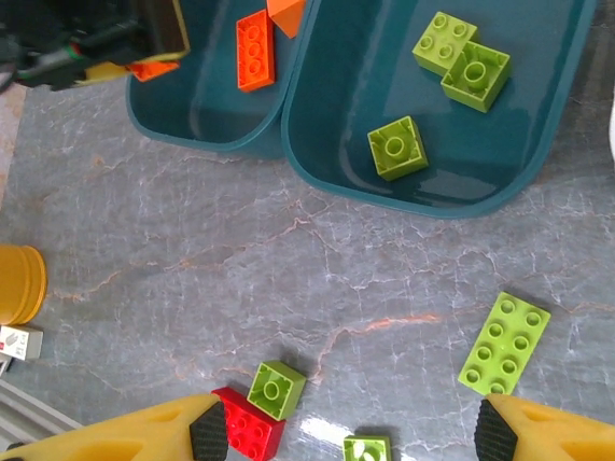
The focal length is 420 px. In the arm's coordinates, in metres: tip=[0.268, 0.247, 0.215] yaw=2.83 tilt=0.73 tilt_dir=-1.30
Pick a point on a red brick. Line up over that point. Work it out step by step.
Red brick: at (250, 425)
Going straight down, the gripper lands at: (484, 349)
Error right in the image ≈ -0.172 m
Error up in the image ≈ -0.062 m
Image right, in the arm's axes = (cos(yaw), sin(yaw)) = (cos(2.83), sin(2.83)) = (-0.952, 0.307)
Image up, in the arm's axes = (-sin(yaw), cos(yaw)) = (-0.307, -0.952)
Move = error right · image right + error up · image up = -0.172 · (-0.952, 0.307) + (-0.062) · (-0.307, -0.952) = (0.183, 0.006) m
Goal = tip + move = (0.268, 0.247) + (0.183, 0.006) = (0.451, 0.253) m
Distance to move = √(0.183² + 0.006²) = 0.183 m
Lined up already (within 0.02 m)? 0.183 ≥ 0.02, so no
